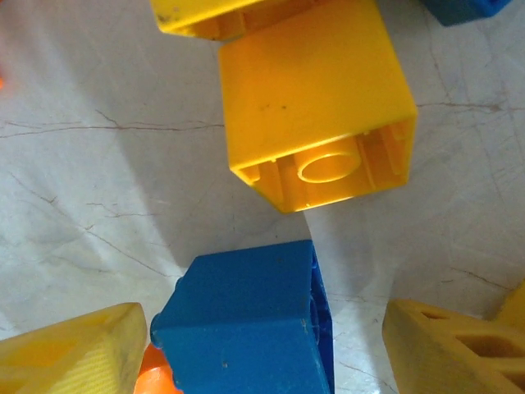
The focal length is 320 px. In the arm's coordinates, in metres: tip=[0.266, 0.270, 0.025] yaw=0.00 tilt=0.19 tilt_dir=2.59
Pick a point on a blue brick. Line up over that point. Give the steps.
Blue brick: pixel (246, 320)
Spot straight below the gripper: (263, 319)
Offset right in the picture ≈ -0.001 m
Offset up in the picture ≈ 0.015 m
Picture right, in the arm's axes = (cos(yaw), sin(yaw)) = (cos(0.00), sin(0.00)) = (1.000, 0.000)
Picture up, in the arm's axes = (-sin(yaw), cos(yaw)) = (0.000, 1.000)
Move = offset right × picture right + offset up × picture up = -0.001 × (1.000, 0.000) + 0.015 × (0.000, 1.000) = (-0.001, 0.015) m
Goal = tip + move = (0.266, 0.270) + (-0.001, 0.015) = (0.265, 0.285) m
Distance to move = √((-0.001)² + 0.015²) = 0.015 m
Lined up before the move (within 0.02 m)? 0.015 < 0.02, so yes
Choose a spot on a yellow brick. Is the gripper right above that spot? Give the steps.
Yellow brick: pixel (316, 107)
Spot straight below the gripper: (263, 319)
Offset right in the picture ≈ 0.012 m
Offset up in the picture ≈ 0.060 m
Picture right, in the arm's axes = (cos(yaw), sin(yaw)) = (cos(0.00), sin(0.00)) = (1.000, 0.000)
Picture up, in the arm's axes = (-sin(yaw), cos(yaw)) = (0.000, 1.000)
Move = offset right × picture right + offset up × picture up = 0.012 × (1.000, 0.000) + 0.060 × (0.000, 1.000) = (0.012, 0.060) m
Goal = tip + move = (0.266, 0.270) + (0.012, 0.060) = (0.278, 0.330) m
Distance to move = √(0.012² + 0.060²) = 0.061 m
Lined up (within 0.02 m)? 0.061 ≥ 0.02, so no
